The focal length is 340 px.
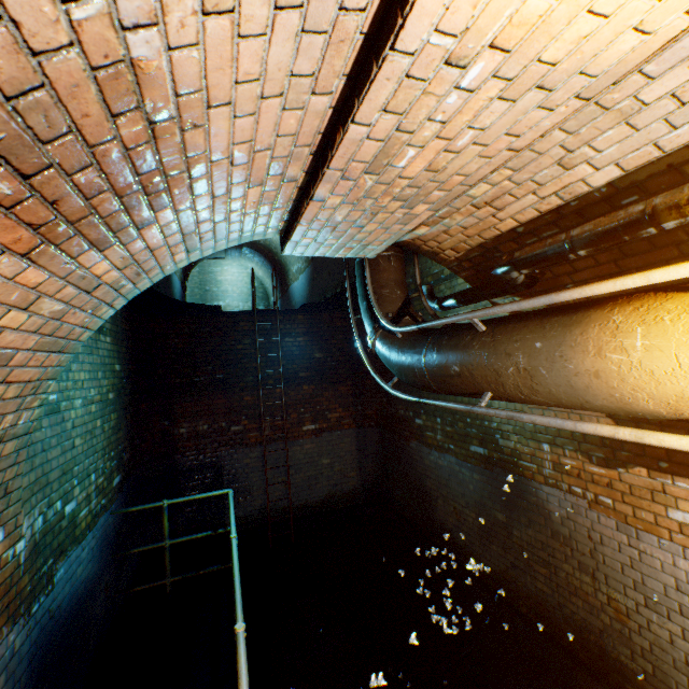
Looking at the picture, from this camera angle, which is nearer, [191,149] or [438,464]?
[191,149]

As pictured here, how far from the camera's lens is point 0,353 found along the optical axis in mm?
1468

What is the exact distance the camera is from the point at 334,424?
743cm

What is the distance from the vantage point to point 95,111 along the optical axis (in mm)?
894

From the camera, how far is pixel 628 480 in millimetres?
2893

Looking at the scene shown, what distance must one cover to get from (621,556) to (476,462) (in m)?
1.82

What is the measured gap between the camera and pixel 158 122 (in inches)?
41.6

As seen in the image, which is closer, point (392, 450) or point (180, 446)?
point (180, 446)

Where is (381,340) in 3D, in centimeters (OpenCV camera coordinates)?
(31, -3, 289)

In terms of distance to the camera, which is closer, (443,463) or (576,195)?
(576,195)

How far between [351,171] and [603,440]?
10.3ft

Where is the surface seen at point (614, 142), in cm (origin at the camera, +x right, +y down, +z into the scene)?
(121, -90, 154)

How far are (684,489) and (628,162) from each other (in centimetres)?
243

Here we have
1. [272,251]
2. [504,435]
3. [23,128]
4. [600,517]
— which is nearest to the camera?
[23,128]

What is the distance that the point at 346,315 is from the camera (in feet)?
25.1

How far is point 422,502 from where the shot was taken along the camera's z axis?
6086 mm

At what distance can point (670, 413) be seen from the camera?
3.67ft

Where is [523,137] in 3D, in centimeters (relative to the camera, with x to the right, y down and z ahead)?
(75, -87, 144)

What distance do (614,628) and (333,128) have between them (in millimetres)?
4581

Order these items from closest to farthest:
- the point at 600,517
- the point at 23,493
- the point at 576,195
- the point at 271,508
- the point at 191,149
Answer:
1. the point at 191,149
2. the point at 576,195
3. the point at 23,493
4. the point at 600,517
5. the point at 271,508

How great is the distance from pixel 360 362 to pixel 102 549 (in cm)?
518

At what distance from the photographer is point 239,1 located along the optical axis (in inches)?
32.4

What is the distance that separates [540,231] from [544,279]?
20.1 inches
